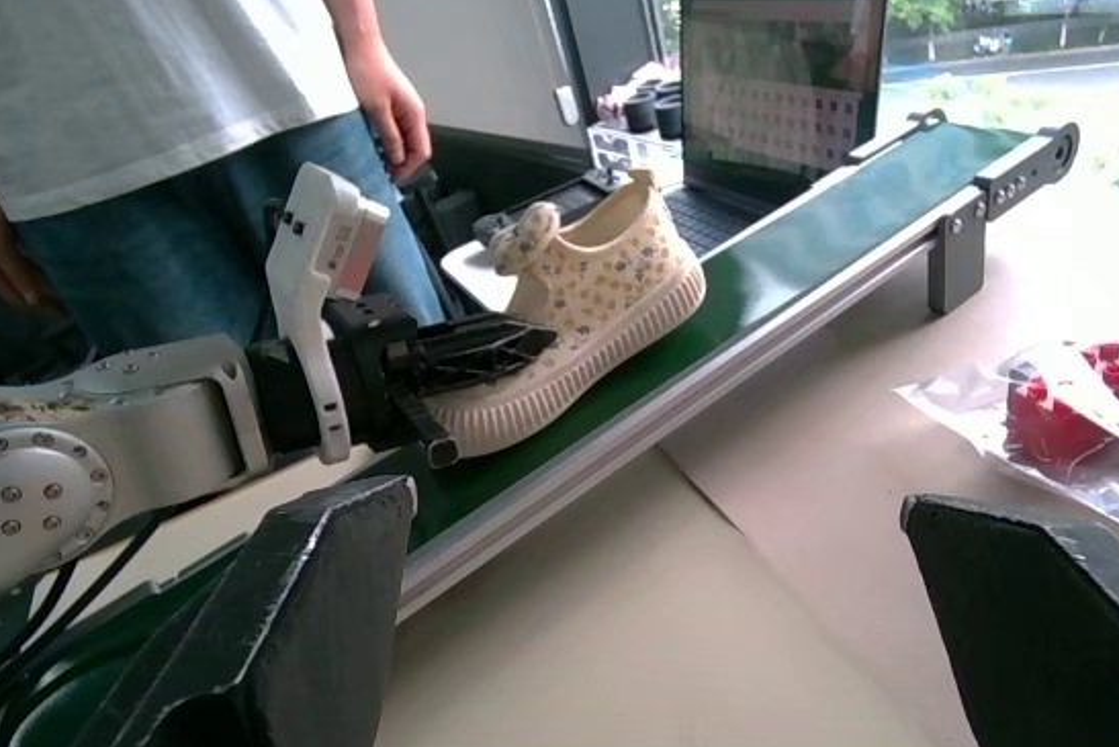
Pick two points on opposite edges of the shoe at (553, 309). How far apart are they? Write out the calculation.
Physical size ≈ 8.3 cm
Endpoints: (499, 229), (599, 378)
Size in the image = √((599 - 499)² + (378 - 229)²) = 179 px
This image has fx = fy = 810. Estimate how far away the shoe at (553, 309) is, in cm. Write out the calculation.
Distance = focal length × physical size / size in the image = 810 × 8.3 / 179 = 37.6 cm
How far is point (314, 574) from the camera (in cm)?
7.0
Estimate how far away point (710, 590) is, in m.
0.354
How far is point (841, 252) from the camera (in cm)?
41.7
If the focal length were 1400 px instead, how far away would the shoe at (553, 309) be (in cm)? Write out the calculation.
Distance = focal length × physical size / size in the image = 1400 × 8.3 / 179 = 64.9 cm
